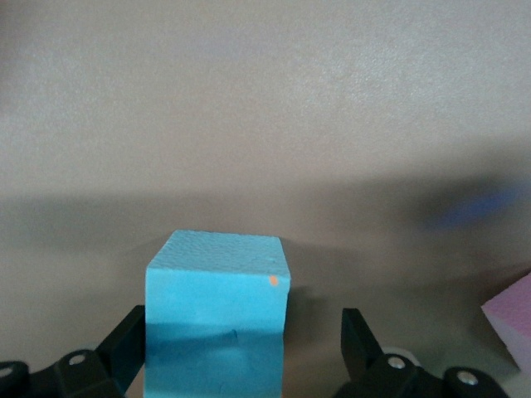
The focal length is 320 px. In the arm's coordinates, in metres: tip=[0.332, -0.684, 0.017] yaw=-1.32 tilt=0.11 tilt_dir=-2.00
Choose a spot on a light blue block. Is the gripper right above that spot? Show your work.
Light blue block: at (217, 314)
Spot straight below the gripper: (247, 324)
Error right in the picture ≈ -0.012 m
Error up in the picture ≈ 0.024 m
Picture right, in the arm's axes = (cos(yaw), sin(yaw)) = (cos(-1.32), sin(-1.32)) = (0.248, -0.969)
Picture up, in the arm's axes = (-sin(yaw), cos(yaw)) = (0.969, 0.248)
Move = error right × picture right + error up × picture up = -0.012 × (0.248, -0.969) + 0.024 × (0.969, 0.248) = (0.020, 0.018) m
New position = tip + move = (0.332, -0.684) + (0.020, 0.018) = (0.352, -0.666) m
Length of the move = √(0.020² + 0.018²) = 0.027 m
Lined up (within 0.02 m)? 0.027 ≥ 0.02, so no
